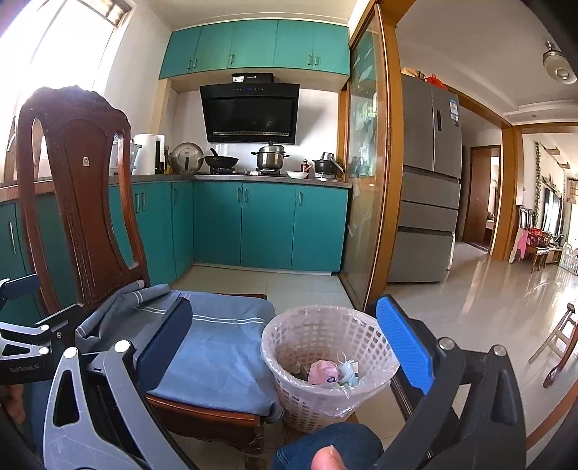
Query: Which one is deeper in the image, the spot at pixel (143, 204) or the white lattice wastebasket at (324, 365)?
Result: spot at pixel (143, 204)
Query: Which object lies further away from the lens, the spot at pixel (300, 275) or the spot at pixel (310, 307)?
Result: spot at pixel (300, 275)
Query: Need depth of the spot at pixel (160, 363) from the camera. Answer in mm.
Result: 70
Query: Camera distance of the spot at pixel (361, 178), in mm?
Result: 1516
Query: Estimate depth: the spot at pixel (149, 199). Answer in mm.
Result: 1089
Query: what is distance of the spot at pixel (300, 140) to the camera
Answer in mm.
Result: 2145
